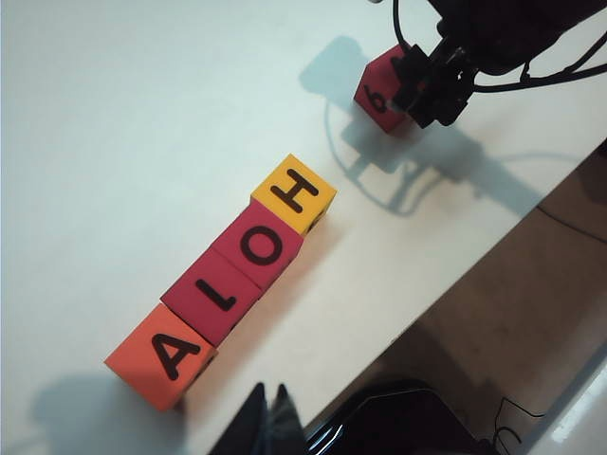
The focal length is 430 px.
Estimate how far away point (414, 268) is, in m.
0.390
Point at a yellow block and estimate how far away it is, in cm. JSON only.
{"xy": [298, 196], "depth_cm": 34.1}
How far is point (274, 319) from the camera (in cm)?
35.6
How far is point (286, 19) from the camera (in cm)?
46.3
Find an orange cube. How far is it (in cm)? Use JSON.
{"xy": [163, 354], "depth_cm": 28.7}
